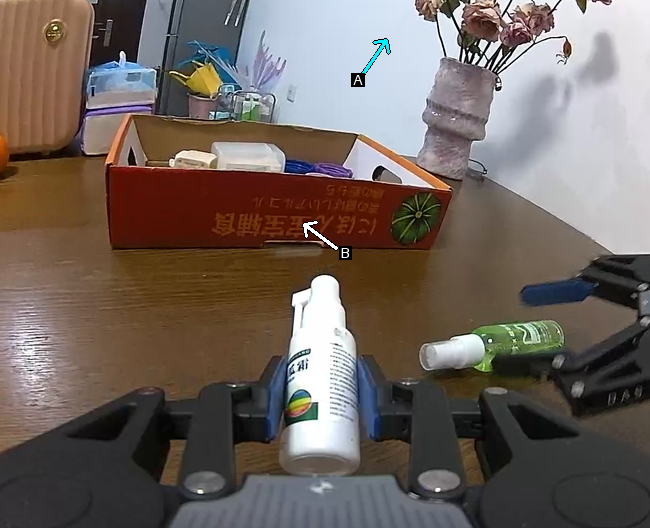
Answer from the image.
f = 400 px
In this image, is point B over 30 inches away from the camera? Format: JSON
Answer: {"answer": false}
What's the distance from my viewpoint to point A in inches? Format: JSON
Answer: {"answer_in": 49.2}
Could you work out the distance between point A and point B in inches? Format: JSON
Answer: {"answer_in": 47.1}
